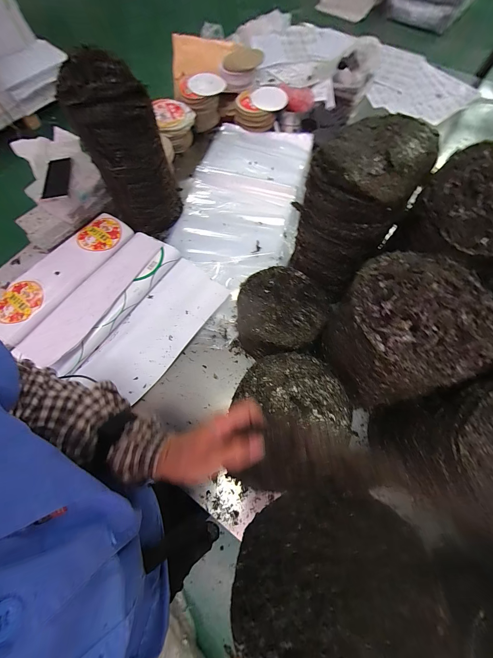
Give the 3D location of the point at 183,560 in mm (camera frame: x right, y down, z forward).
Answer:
(-148, 541, 611)

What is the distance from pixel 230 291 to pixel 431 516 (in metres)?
0.716

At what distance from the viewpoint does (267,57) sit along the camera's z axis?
1.129 metres

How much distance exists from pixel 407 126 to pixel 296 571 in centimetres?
69.0

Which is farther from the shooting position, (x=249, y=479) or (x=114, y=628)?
(x=249, y=479)

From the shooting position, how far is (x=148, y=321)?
2.411 ft

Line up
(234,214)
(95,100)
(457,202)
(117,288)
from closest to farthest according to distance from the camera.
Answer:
(457,202) < (95,100) < (117,288) < (234,214)

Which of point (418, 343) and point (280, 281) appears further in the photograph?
point (280, 281)

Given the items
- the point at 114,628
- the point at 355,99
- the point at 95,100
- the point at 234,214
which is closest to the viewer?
the point at 114,628

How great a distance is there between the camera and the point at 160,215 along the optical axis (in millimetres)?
804

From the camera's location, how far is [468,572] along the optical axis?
470mm

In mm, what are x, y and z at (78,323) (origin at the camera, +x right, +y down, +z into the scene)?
(-437, -14, 682)

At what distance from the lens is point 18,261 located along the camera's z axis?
807 millimetres

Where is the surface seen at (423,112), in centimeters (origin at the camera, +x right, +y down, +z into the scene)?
(71.9, -87.9, 106.1)

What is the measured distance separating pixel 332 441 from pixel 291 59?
1621 mm

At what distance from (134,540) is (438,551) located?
0.601 m

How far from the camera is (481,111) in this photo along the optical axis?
3.501 feet

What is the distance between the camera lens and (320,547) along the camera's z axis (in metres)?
0.295

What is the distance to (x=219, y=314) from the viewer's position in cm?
74.0

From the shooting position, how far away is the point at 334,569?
0.888 ft

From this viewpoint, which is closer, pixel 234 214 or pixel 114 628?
pixel 114 628

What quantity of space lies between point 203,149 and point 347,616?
1.273 metres

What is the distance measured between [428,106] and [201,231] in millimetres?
1096
